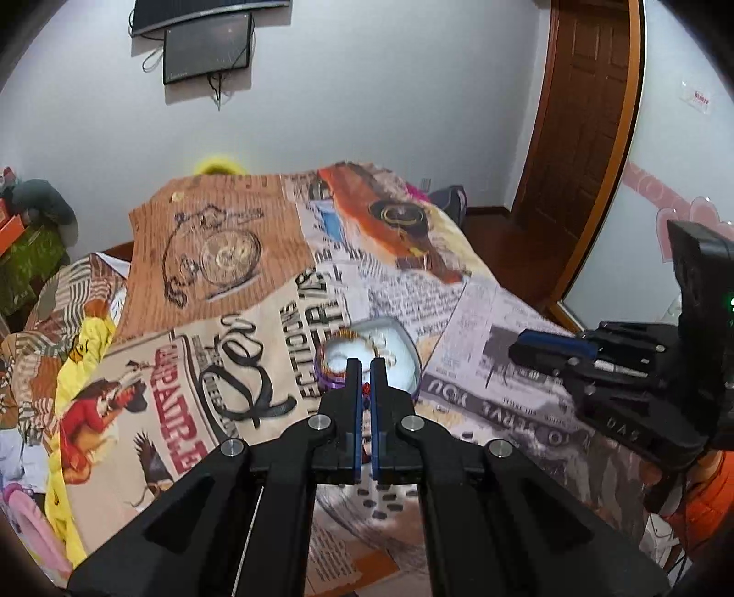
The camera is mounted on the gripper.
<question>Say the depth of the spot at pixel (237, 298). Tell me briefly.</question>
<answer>Estimated at 45.2 centimeters.</answer>
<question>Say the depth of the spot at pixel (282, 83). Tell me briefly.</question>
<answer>Estimated at 98.5 centimeters.</answer>
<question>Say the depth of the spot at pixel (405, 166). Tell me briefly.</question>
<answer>Estimated at 155.6 centimeters.</answer>
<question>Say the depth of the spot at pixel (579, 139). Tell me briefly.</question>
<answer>Estimated at 123.0 centimeters.</answer>
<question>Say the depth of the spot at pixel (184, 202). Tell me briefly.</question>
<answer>Estimated at 49.4 centimeters.</answer>
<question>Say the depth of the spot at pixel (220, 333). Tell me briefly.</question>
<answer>Estimated at 38.0 centimeters.</answer>
